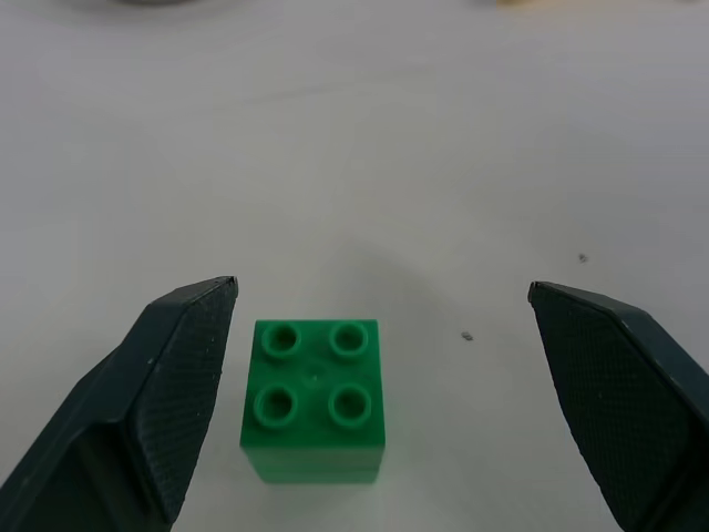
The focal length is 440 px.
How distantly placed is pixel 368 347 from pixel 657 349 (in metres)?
0.060

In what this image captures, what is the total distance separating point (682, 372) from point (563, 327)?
1.05 inches

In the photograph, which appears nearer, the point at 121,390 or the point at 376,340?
the point at 121,390

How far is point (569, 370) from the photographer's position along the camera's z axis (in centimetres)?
8.4

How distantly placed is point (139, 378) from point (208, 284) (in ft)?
0.113

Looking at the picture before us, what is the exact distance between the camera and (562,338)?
8.8 cm

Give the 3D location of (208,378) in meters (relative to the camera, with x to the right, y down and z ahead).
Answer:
(-0.027, 0.021, 0.082)

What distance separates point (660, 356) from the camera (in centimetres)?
6.4

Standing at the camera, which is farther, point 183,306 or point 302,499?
point 302,499

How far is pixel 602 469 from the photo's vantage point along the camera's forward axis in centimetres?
7.3

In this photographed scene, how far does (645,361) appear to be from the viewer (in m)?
0.064

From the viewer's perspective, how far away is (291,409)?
0.098 meters

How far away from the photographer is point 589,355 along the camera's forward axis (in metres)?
0.077

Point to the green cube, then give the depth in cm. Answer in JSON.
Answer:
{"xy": [316, 396], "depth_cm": 10.2}

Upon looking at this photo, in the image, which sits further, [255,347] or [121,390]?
[255,347]

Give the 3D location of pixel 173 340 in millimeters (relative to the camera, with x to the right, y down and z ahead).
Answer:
(-28, 11, 67)

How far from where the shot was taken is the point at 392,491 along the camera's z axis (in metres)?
0.112
